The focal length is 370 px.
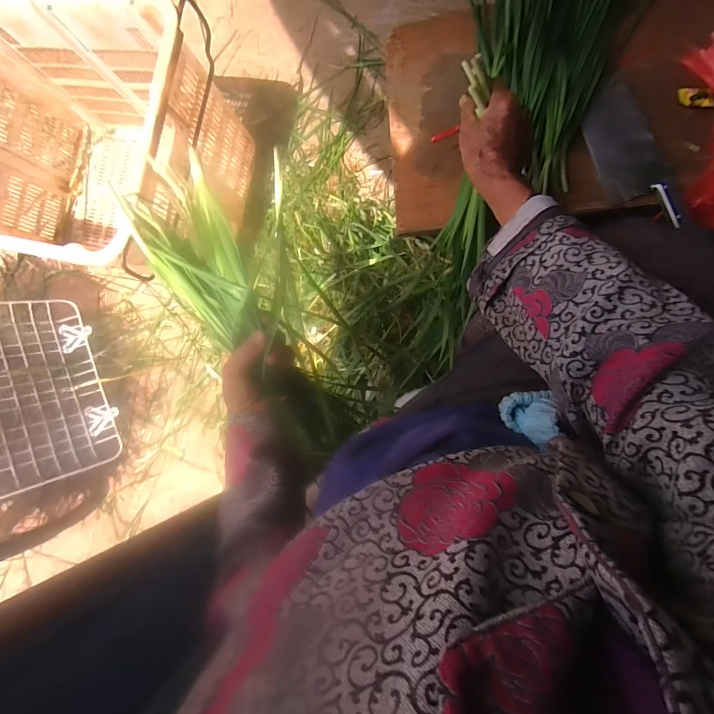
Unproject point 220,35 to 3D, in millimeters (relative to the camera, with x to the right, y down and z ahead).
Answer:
(-396, -932, 1081)

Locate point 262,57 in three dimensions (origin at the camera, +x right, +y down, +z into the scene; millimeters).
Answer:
(-267, -845, 1051)

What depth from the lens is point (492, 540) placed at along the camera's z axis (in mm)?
201

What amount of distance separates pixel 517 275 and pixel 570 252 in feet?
0.16

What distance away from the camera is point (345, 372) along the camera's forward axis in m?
0.74

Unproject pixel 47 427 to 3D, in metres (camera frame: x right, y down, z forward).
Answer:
(-0.717, 0.163, 0.860)

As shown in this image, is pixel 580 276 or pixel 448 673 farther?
pixel 580 276

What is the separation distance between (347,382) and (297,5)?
108.1 cm

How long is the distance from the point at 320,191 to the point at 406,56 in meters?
0.37

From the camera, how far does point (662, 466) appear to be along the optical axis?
0.22 m

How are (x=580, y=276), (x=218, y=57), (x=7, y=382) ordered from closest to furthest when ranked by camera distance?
(x=580, y=276), (x=7, y=382), (x=218, y=57)

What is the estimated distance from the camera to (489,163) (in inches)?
15.97

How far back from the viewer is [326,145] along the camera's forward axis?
3.126 feet

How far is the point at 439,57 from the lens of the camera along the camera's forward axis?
60.4 centimetres

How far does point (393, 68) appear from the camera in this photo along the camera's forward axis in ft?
2.04

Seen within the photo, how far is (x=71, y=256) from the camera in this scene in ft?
2.18

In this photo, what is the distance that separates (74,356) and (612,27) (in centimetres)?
127.1

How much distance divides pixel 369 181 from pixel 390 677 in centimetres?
97.5

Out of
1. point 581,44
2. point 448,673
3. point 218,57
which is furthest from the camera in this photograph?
point 218,57

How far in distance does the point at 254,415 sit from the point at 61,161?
1.30m

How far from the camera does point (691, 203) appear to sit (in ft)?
1.72

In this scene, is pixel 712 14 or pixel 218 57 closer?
pixel 712 14

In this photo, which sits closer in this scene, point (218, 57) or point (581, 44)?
point (581, 44)
